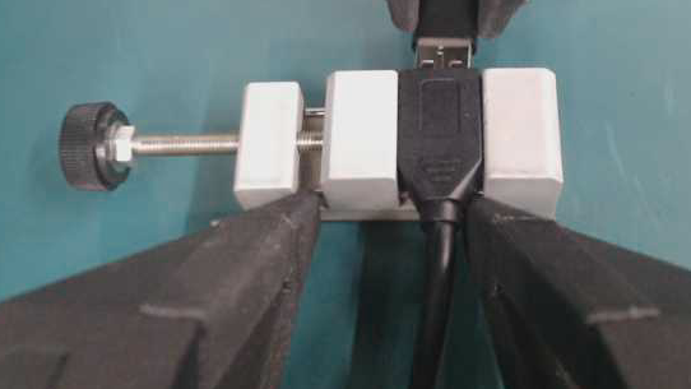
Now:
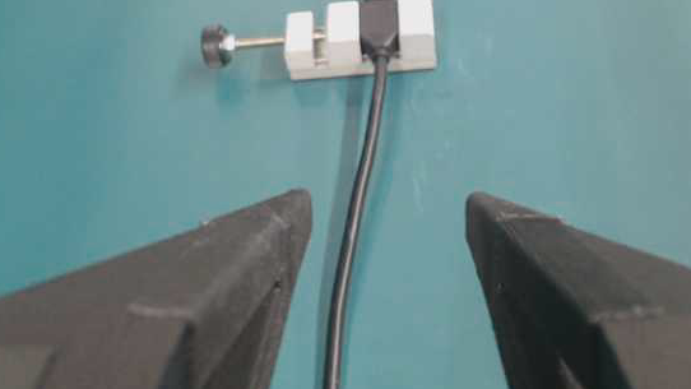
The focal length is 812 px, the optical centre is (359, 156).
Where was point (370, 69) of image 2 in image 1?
[413, 216]
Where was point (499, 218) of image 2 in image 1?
on the gripper
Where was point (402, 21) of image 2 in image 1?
[491, 132]
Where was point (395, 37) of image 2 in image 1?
[476, 174]
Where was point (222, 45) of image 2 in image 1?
[104, 150]
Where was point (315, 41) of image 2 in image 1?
[303, 153]
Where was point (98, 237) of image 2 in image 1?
out of view
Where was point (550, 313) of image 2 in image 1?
on the gripper
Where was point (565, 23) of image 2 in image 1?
out of view
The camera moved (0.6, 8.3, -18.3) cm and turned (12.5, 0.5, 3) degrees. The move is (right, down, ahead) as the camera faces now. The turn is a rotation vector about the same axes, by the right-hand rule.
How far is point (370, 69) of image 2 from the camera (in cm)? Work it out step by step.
Match in image 1: (413, 216)
Lens distortion: small
With the camera's turn undone = (413, 216) rotated by (-12.5, -0.5, -3) degrees = (416, 397)
Shift in y = 397 − 69 = 328 px
Pixels from centre = 397 − 156 = 241 px
Depth = (focal length × move down − pixels from centre × move ahead) ÷ shift = (812 × 8.3 − 241 × (-18.3)) ÷ 328 = (6739.6 − (-4410.3)) ÷ 328 = 11149.9 ÷ 328 = 34.0 cm
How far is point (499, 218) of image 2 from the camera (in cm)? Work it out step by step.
Match in image 1: it moves with the camera, so can't triangulate
Depth by eye ≈ 13.9 cm
